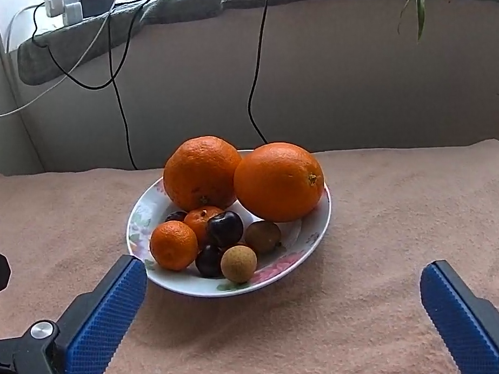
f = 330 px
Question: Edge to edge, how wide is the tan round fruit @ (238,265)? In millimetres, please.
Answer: 24 mm.

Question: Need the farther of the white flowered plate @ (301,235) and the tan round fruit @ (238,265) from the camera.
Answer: The white flowered plate.

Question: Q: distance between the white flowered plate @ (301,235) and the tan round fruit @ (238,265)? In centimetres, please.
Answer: 6.6 cm.

